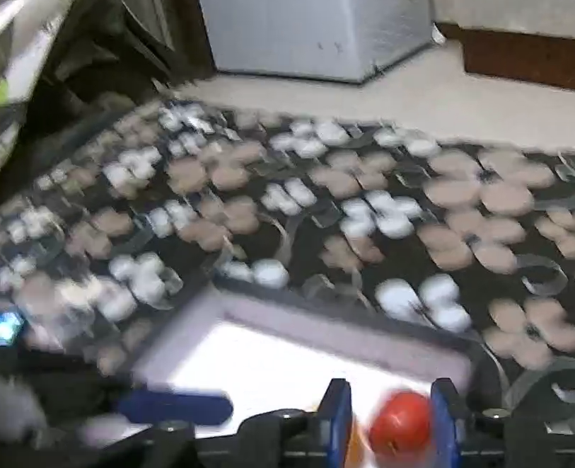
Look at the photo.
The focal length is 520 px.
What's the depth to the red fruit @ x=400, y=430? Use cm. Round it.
The camera is 21 centimetres from the red fruit @ x=400, y=430.
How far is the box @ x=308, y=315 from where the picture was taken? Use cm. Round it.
I'd say 28 centimetres.
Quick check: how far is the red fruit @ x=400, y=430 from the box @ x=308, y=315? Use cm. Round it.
9 centimetres or so.
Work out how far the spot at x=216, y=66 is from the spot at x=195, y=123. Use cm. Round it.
177 centimetres or so.
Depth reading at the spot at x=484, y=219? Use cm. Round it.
Estimated at 36 centimetres.
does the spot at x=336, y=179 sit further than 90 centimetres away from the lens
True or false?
False
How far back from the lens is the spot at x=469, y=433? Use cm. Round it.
It's 9 centimetres away.
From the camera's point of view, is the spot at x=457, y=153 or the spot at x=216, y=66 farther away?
The spot at x=216, y=66 is farther.
